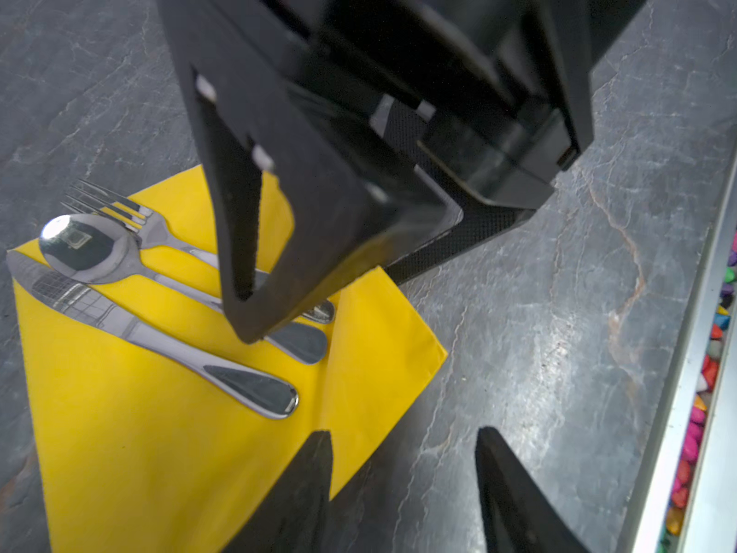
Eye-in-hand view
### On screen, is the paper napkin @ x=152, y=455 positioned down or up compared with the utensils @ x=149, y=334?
Down.

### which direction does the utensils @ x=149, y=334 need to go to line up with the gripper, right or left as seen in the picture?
Right.

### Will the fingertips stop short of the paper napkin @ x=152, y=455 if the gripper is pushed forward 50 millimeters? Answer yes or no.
No.

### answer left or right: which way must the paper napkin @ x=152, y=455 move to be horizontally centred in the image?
Right.

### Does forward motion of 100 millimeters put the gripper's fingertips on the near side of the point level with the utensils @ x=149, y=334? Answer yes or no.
No.

